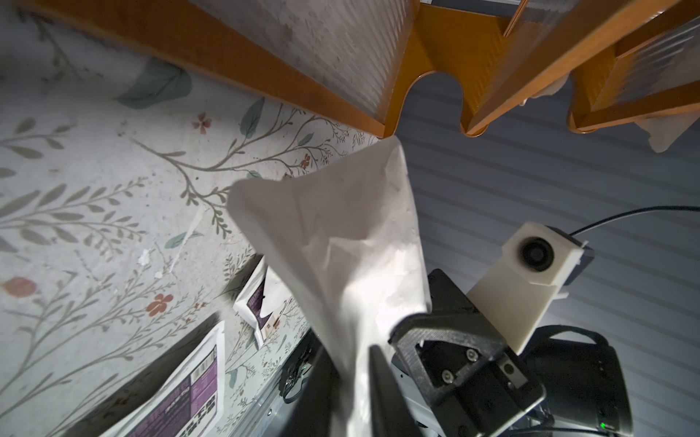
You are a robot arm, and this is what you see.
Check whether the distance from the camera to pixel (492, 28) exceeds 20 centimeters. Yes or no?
Yes

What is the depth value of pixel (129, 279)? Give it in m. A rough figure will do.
0.12

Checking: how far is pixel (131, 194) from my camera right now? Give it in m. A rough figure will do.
0.11

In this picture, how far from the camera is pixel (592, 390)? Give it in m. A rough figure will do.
0.19

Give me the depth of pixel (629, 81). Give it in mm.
283

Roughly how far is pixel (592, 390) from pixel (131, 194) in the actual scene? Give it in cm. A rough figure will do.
32

